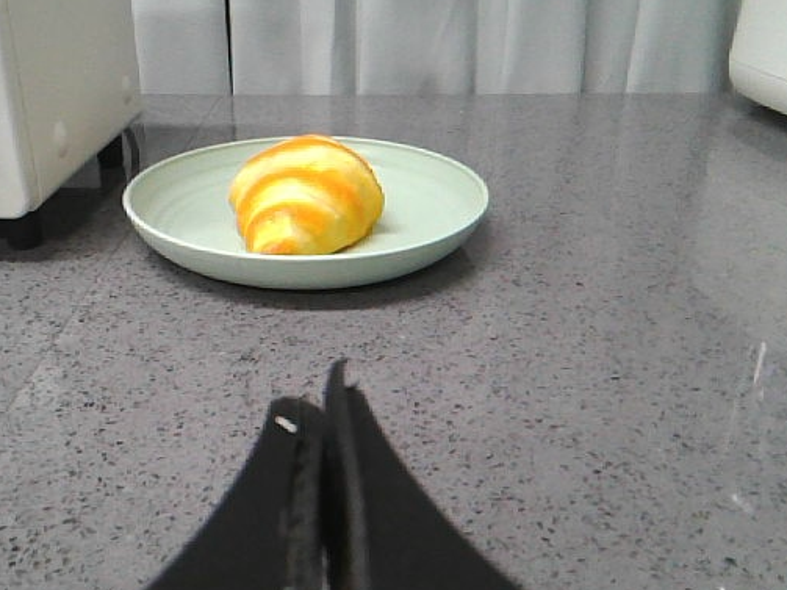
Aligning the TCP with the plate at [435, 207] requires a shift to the right.
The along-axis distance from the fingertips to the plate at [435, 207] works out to 13 inches.
